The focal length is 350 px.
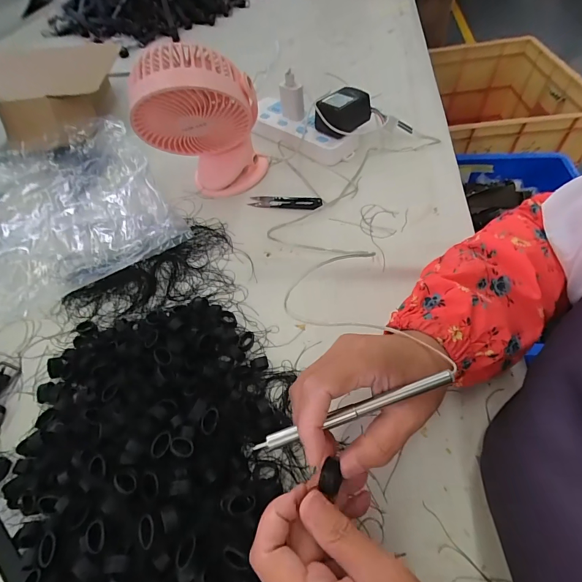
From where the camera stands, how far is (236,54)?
2.762 feet

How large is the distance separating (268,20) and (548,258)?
2.892 ft

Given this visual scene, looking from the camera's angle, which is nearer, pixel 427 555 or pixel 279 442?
pixel 279 442

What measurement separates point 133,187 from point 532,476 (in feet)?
1.76

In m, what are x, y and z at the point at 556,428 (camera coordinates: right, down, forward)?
(0.151, 0.078, 0.198)

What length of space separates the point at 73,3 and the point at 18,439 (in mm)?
1077

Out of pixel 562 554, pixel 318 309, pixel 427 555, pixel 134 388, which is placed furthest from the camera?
pixel 318 309

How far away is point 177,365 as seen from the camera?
319 mm

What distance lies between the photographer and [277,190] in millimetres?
485

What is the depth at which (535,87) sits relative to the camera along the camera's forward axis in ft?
4.52

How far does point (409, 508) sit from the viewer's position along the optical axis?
0.27 m

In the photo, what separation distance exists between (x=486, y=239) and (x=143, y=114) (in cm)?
37.1

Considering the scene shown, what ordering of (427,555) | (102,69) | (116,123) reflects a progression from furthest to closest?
1. (102,69)
2. (116,123)
3. (427,555)

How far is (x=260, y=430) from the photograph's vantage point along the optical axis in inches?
11.83

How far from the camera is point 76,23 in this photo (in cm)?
85.0

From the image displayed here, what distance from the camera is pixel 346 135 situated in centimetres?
49.9

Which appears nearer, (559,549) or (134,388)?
(559,549)

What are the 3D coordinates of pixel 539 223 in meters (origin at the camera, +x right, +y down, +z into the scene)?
(0.228, -0.062, 0.322)

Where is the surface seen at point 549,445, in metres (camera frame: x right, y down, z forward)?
(0.147, 0.088, 0.199)

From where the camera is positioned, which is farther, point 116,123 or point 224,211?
point 116,123

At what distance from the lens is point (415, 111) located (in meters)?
0.68

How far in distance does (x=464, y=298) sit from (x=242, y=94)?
0.31m

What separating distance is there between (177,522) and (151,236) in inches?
11.92
